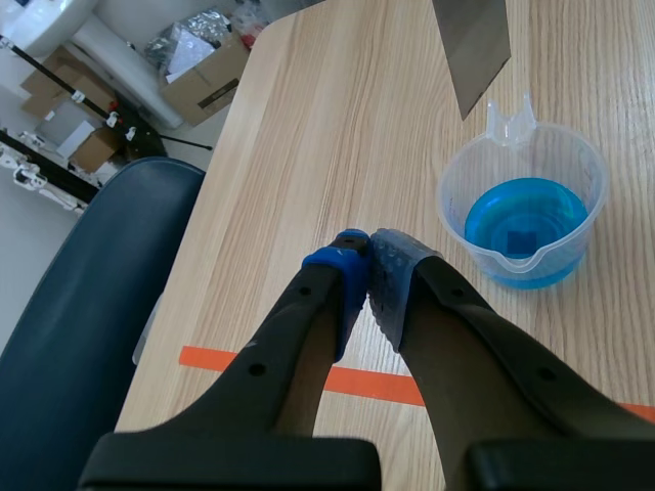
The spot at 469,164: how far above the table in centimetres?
7.5 cm

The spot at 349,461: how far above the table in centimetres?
25.6 cm

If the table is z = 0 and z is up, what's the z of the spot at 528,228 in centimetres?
2.0 cm

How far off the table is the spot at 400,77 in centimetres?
0.0 cm

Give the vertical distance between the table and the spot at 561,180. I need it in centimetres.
4.5 cm

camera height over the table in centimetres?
30.1 cm

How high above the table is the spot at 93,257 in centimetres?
4.7 cm

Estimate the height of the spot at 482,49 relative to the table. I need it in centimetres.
17.6 cm

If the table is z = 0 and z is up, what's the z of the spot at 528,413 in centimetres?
22.9 cm

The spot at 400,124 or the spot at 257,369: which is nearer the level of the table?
the spot at 400,124

